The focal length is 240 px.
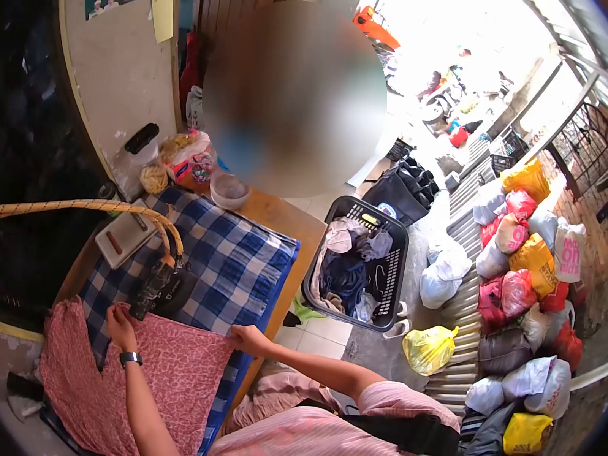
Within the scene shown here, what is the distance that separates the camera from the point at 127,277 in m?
0.491

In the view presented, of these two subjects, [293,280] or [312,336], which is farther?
[312,336]

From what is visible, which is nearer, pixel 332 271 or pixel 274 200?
pixel 274 200

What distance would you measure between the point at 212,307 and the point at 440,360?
4.768 ft

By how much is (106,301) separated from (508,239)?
188.2 centimetres

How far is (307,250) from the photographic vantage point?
0.728 m

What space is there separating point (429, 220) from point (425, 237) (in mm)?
212

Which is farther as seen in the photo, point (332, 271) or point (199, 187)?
point (332, 271)

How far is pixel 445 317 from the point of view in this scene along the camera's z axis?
1.500 metres

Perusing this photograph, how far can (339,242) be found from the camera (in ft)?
3.206

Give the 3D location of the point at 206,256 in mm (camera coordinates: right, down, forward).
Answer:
(-268, 79, 604)

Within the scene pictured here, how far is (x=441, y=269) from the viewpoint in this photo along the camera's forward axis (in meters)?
1.483

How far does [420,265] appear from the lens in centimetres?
172.2

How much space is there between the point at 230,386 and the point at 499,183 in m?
2.124

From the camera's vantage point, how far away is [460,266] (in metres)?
1.434

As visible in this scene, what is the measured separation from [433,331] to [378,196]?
103.7 cm

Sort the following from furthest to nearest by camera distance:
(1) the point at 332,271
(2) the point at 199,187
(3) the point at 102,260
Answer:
1. (1) the point at 332,271
2. (2) the point at 199,187
3. (3) the point at 102,260

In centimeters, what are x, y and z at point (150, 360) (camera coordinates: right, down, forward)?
(-37.7, 33.4, 41.9)

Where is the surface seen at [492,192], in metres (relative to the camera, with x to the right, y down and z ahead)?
(1.527, -0.270, 1.425)

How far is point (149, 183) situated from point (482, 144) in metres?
2.882

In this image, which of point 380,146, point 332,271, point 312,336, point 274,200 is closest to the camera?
point 274,200

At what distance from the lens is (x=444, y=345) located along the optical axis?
114.6cm

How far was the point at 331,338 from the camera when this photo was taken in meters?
1.286
